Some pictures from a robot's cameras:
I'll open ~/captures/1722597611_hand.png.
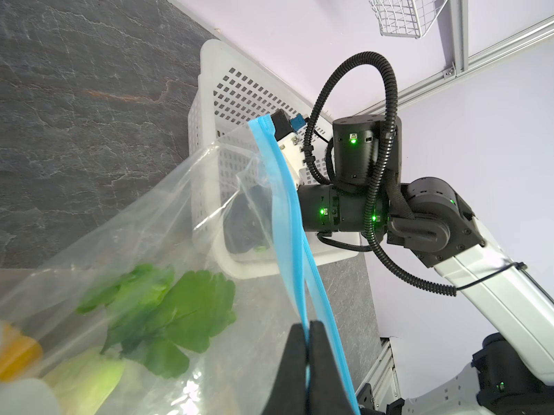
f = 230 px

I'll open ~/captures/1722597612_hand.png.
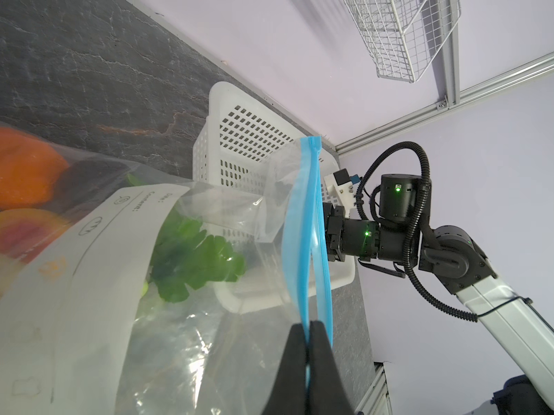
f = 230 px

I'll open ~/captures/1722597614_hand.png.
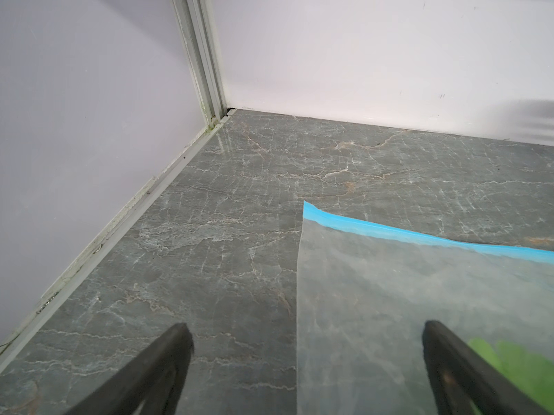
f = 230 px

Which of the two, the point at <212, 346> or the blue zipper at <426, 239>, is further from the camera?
the blue zipper at <426, 239>
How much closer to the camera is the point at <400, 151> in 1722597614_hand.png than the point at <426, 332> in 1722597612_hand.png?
34.8 cm
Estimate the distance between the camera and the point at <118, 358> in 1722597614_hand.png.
18.1 cm
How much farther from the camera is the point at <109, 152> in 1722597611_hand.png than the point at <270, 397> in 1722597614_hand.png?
12.1 cm
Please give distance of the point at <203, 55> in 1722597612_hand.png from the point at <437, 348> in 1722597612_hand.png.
91.6 cm
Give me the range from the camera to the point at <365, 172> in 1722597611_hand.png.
23.1 cm
